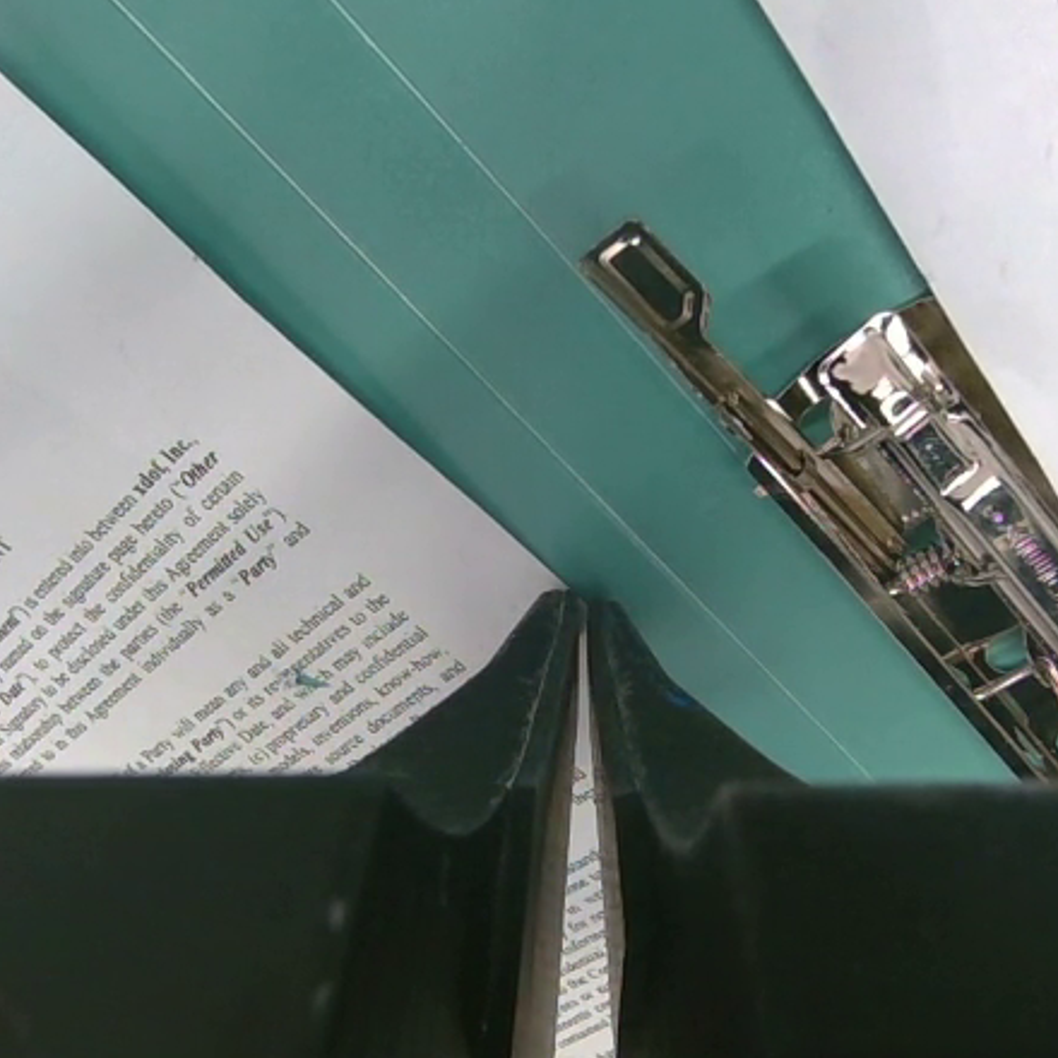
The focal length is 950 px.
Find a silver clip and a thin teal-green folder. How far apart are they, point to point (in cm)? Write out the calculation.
Silver clip: pixel (931, 508), depth ≈ 13.1 cm
Thin teal-green folder: pixel (393, 116), depth ≈ 11.8 cm
Difference in the image plane ≈ 8.8 cm
Depth difference = 13.1 - 11.8 = 1.3 cm
Straight-line distance = √(difference in the image plane² + depth difference²) = √(8.8² + 1.3²) = 8.9 cm
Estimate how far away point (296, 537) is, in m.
0.150
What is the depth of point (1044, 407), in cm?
12.8
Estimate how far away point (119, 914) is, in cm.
3.0
